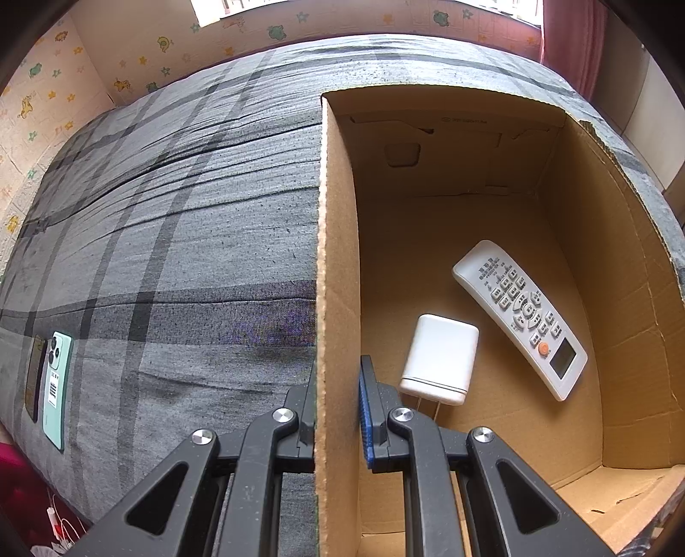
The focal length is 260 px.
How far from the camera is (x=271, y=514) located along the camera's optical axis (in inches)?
1.78

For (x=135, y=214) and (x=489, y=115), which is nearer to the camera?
(x=489, y=115)

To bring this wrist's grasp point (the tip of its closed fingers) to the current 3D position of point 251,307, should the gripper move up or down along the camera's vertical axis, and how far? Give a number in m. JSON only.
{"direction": "up", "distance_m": 0.026}

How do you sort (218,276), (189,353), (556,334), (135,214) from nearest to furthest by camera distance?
(556,334)
(189,353)
(218,276)
(135,214)

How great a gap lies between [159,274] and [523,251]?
1.188 ft

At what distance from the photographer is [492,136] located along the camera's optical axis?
167 mm

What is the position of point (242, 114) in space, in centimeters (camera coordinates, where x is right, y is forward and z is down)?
(-17.0, 36.7, -32.6)

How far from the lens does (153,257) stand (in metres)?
0.247

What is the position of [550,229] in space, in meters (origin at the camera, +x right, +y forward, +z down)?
(0.218, 0.199, -0.069)

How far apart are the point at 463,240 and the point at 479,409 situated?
13.8 centimetres

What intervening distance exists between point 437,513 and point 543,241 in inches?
10.07

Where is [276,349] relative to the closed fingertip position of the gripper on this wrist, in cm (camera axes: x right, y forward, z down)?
(-4.6, 5.9, 0.5)

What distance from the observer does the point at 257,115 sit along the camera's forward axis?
1.168 ft

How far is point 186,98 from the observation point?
1.494 ft

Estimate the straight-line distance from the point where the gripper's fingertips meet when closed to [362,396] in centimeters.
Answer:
3.9

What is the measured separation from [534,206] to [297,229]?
0.252 meters

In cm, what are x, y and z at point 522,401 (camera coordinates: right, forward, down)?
(13.5, 14.8, 7.7)

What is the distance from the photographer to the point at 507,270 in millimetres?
166

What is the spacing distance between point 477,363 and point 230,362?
0.602 feet

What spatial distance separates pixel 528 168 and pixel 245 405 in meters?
0.332

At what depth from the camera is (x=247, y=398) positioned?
0.175m

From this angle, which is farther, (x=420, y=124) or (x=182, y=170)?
(x=182, y=170)

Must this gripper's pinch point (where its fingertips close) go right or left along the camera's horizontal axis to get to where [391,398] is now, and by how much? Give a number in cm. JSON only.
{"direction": "right", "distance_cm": 2.0}

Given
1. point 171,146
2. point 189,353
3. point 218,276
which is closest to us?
point 189,353

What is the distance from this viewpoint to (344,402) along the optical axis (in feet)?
0.278

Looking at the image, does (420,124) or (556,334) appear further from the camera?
(420,124)

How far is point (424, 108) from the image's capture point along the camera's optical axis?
0.155m
